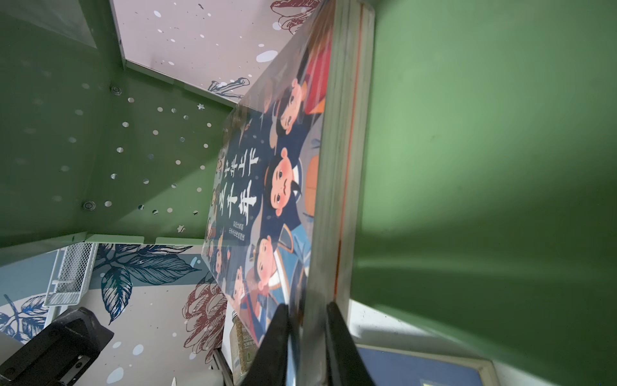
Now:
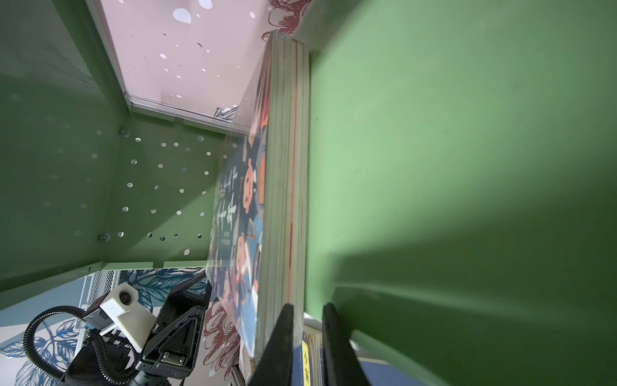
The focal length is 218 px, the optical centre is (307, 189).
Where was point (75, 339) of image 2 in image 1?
[43, 316]
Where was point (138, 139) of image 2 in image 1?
[131, 99]
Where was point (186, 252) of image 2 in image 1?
[180, 229]
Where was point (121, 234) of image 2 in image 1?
[109, 203]
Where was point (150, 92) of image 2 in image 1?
[139, 55]
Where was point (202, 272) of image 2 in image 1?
[191, 253]
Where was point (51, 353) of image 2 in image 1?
[15, 331]
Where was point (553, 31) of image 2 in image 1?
out of view
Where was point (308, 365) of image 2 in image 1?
hidden
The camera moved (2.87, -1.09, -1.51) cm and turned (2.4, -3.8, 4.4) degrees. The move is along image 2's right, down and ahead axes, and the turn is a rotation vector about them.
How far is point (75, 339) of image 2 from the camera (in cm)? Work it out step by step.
Match in image 1: (43, 316)
Lens distortion: small, but non-square pixels can throw off triangulation
Depth by eye ≈ 53.1 cm
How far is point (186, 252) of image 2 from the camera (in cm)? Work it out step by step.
Match in image 1: (180, 229)
Lens distortion: small
Without the rotation = (180, 229) rotated by (-2.4, 3.8, -4.4) degrees = (201, 246)
Disparity in x = 201 − 186 = 15 px
Pixels from centre = 201 − 307 = -106 px
Depth = (focal length × move right − pixels from centre × move ahead) ÷ disparity = (218 × 2.87 − (-106) × (-1.51)) ÷ 15 = (625.66 − 160.06) ÷ 15 = 465.6 ÷ 15 = 31.0 cm
